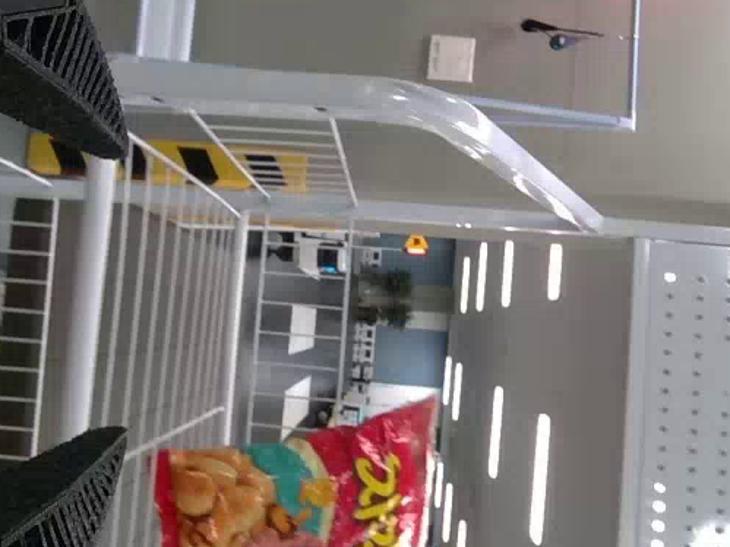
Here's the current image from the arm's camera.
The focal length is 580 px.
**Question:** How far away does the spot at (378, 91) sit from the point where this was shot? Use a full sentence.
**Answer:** In this image, the depth of the spot at (378, 91) is roughly 25 cm.

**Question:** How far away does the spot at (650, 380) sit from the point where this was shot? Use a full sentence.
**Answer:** In this image, the depth of the spot at (650, 380) is roughly 49 cm.

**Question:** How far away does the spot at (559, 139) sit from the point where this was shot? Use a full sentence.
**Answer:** In this image, the depth of the spot at (559, 139) is roughly 152 cm.

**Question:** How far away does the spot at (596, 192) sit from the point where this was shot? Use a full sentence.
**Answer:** In this image, the depth of the spot at (596, 192) is roughly 150 cm.

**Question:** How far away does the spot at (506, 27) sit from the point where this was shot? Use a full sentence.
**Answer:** In this image, the depth of the spot at (506, 27) is roughly 155 cm.

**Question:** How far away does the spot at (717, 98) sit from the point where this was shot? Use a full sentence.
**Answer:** In this image, the depth of the spot at (717, 98) is roughly 151 cm.

